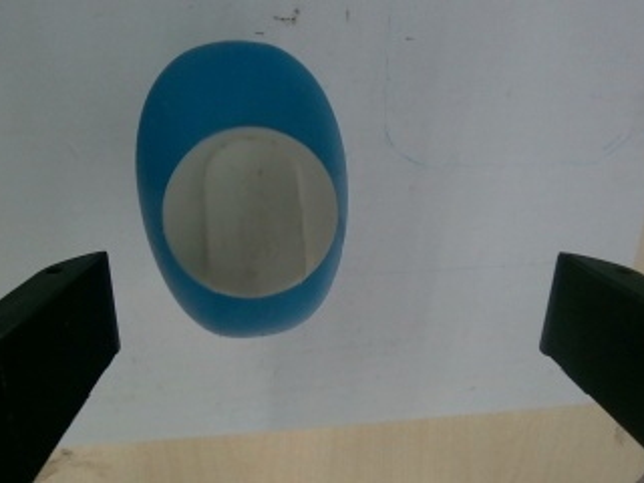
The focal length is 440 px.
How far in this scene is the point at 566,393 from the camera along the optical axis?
1.187 feet

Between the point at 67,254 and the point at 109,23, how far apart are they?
0.439 ft

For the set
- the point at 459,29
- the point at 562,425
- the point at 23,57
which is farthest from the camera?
the point at 562,425

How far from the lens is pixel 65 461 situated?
0.308 metres

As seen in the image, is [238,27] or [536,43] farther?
[536,43]

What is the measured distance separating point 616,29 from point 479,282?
0.178 meters

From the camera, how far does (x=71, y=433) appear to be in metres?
0.286

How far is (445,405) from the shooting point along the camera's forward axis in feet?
1.124

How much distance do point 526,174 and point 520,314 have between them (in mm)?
104

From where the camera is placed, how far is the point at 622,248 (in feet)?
1.090

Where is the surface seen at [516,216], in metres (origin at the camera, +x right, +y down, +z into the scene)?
(0.131, -0.017, 0.307)

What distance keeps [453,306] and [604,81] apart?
17.4cm

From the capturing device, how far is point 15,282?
0.249 metres

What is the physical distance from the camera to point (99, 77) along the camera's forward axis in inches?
9.02

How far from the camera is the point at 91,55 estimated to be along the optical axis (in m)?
0.225

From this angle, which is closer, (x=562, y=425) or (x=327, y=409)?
(x=327, y=409)

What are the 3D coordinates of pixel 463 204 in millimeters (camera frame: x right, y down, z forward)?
(93, -25, 297)

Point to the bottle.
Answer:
(244, 292)
